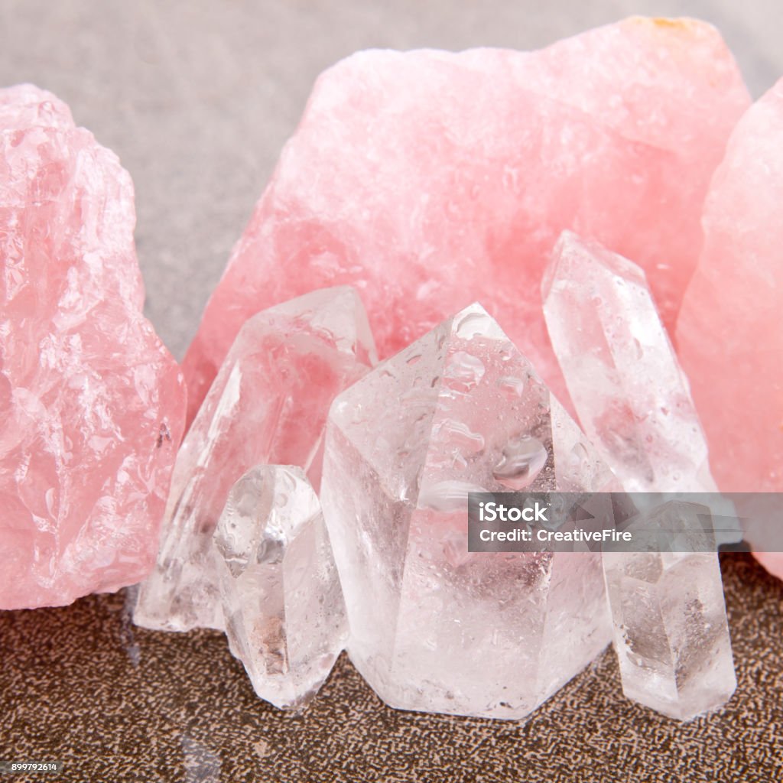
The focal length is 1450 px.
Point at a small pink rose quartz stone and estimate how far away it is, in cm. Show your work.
Position in the image: (485, 183)
Opposite edges: (207, 303), (744, 92)
Apparent size = √((744 - 207)² + (303 - 92)²) = 577 px
Actual size ≈ 6.8 cm
Distance = focal length · actual size / apparent size = 1450 · 6.8 / 577 = 17.1 cm
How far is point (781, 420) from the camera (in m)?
0.159
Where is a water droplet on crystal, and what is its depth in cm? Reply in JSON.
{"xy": [448, 495], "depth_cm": 13.9}
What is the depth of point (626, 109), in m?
0.172
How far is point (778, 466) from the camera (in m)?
0.161
